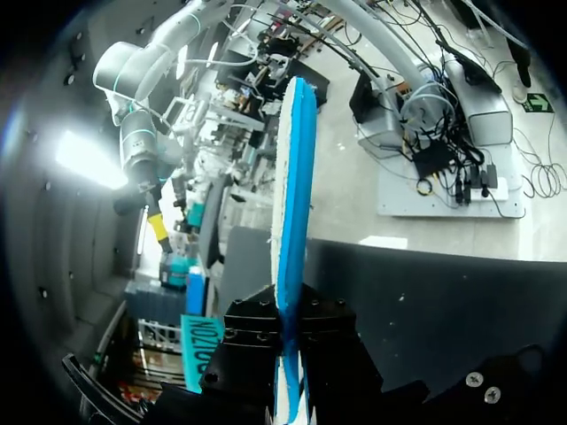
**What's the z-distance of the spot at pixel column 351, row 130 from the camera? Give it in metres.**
1.35 m

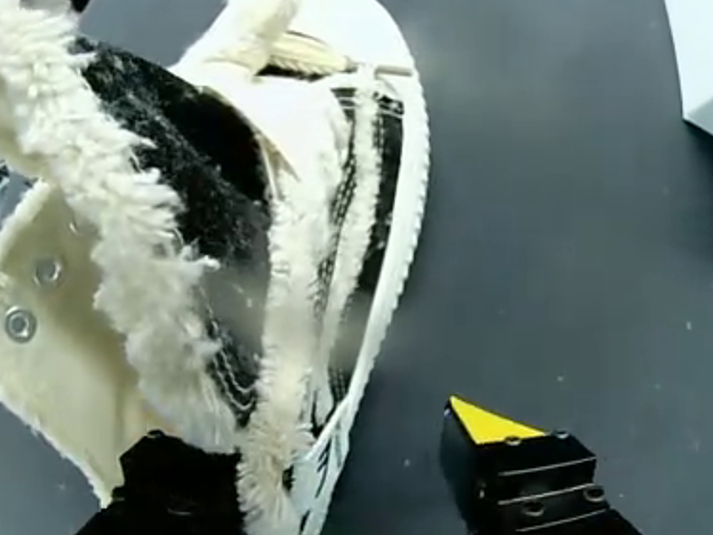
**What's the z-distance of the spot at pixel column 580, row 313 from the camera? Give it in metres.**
0.16 m

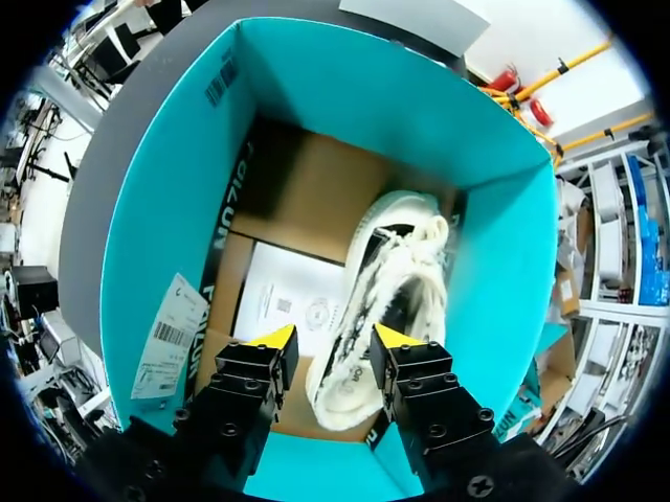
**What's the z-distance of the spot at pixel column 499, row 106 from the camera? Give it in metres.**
0.11 m

